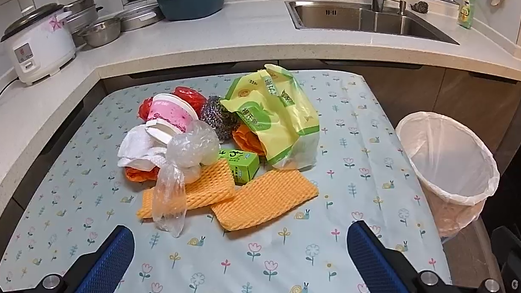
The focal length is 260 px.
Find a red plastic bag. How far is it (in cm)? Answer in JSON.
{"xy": [196, 99], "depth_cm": 43.1}
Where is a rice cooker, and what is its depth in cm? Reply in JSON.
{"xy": [38, 42], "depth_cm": 57.9}
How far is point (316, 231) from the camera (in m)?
0.294
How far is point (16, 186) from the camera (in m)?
0.368
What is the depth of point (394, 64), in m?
0.566
